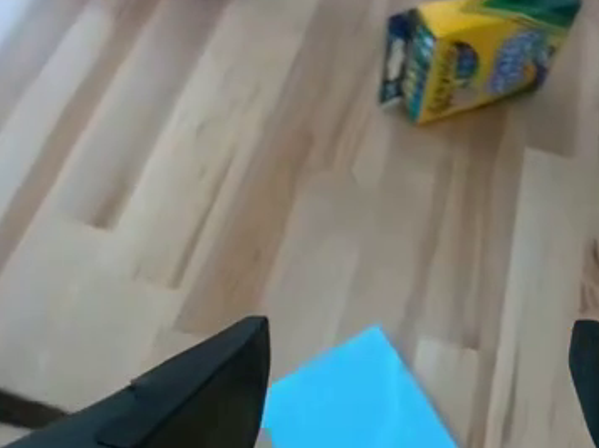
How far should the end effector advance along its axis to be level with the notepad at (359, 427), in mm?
Estimated 124 mm.
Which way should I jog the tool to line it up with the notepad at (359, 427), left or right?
For the notepad at (359, 427), it's left.
